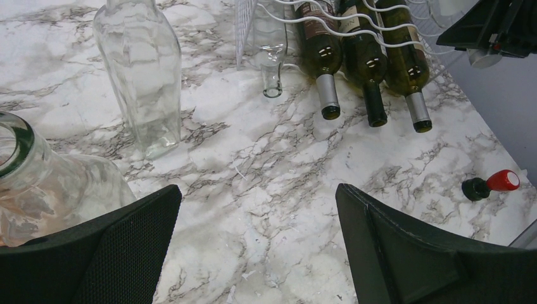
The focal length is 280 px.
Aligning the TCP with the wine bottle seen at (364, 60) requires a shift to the right.
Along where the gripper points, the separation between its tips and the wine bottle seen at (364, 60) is 13.5 in.
